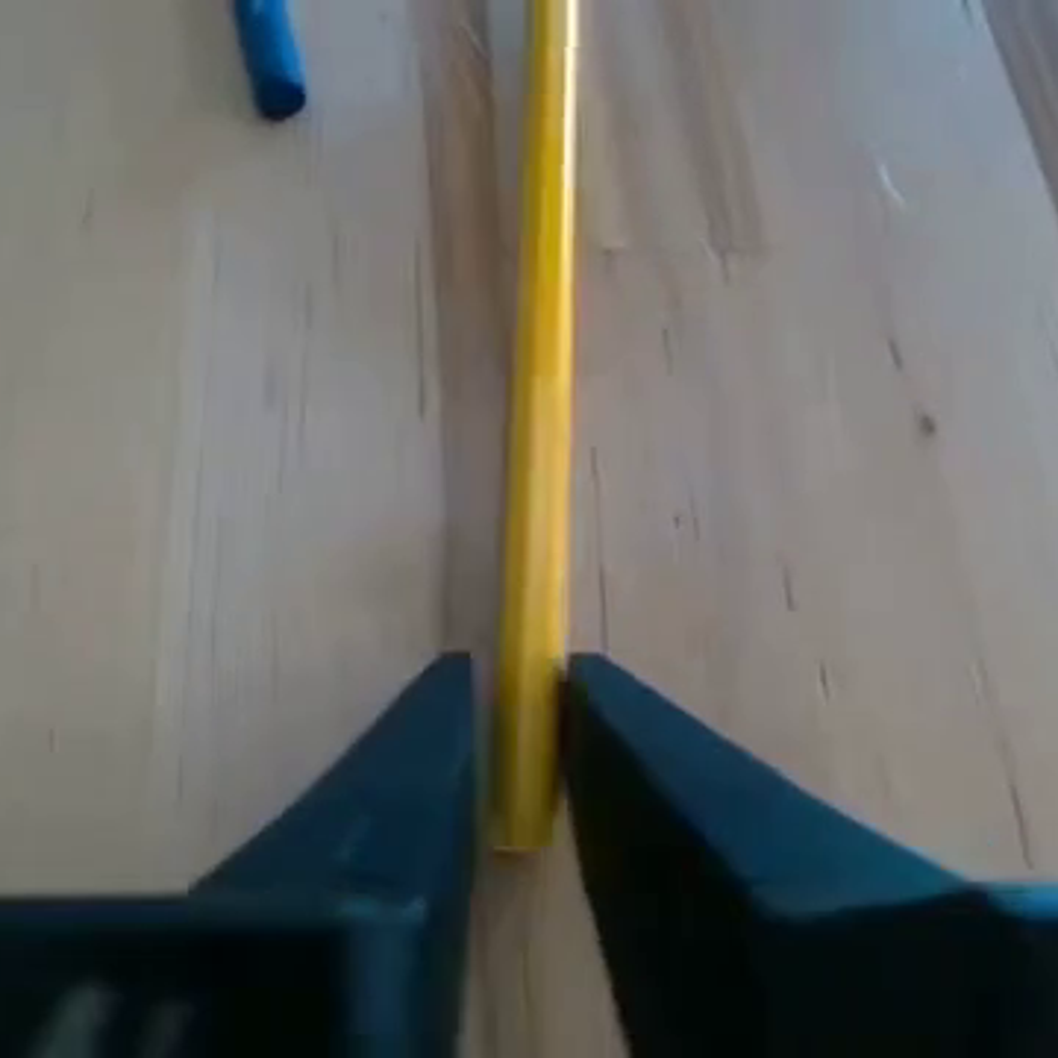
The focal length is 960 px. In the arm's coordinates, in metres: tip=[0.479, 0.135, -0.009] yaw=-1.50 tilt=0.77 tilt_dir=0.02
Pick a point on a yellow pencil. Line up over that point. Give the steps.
Yellow pencil: at (545, 310)
Spot straight below the gripper: (534, 693)
Gap right in the image ≈ 0.001 m
Gap up in the image ≈ 0.043 m
Image right, in the arm's axes = (cos(yaw), sin(yaw)) = (cos(-1.50), sin(-1.50)) = (0.071, -0.997)
Image up, in the arm's axes = (-sin(yaw), cos(yaw)) = (0.997, 0.071)
Move = gap right × image right + gap up × image up = 0.001 × (0.071, -0.997) + 0.043 × (0.997, 0.071) = (0.043, 0.002) m
Target = tip + move = (0.479, 0.135) + (0.043, 0.002) = (0.522, 0.137) m
Distance to move = √(0.043² + 0.002²) = 0.043 m
Lined up before moving (within 0.02 m)? 0.043 ≥ 0.02, so no
